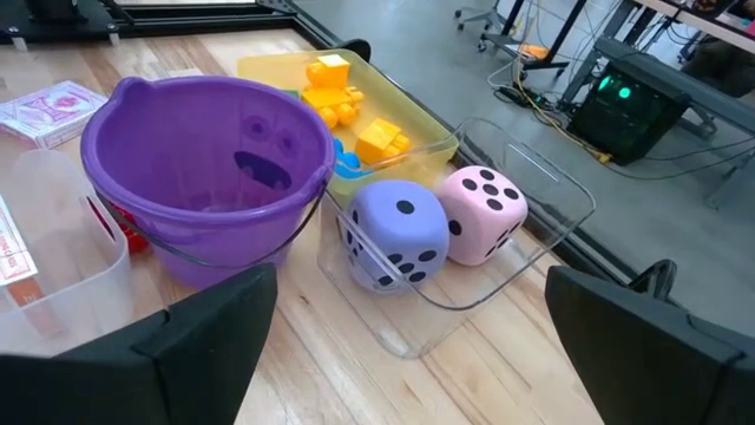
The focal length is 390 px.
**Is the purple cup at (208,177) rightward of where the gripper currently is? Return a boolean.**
false

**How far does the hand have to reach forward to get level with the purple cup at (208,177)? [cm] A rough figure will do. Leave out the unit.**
26

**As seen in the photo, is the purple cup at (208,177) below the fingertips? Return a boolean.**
false

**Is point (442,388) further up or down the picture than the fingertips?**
down

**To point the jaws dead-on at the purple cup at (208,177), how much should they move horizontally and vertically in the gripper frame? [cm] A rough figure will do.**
17 to the left, 4 down

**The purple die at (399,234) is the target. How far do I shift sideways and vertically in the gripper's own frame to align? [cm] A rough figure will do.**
1 to the right, 7 down

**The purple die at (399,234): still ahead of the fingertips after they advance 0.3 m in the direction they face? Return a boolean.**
false

